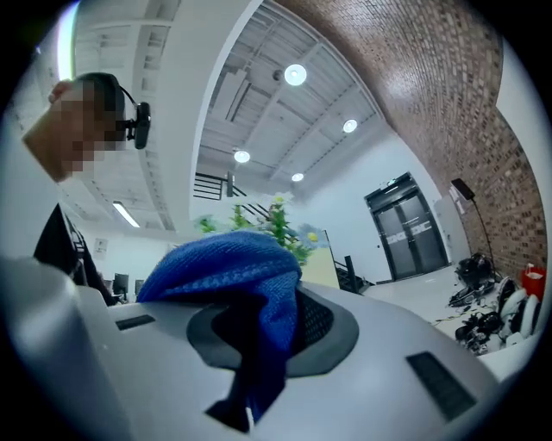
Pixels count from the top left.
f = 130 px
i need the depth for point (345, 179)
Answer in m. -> 5.09 m
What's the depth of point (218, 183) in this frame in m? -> 3.75 m
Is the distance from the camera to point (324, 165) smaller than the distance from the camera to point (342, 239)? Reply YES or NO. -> NO
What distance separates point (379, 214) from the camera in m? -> 3.99 m
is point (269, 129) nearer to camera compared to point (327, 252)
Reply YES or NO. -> NO
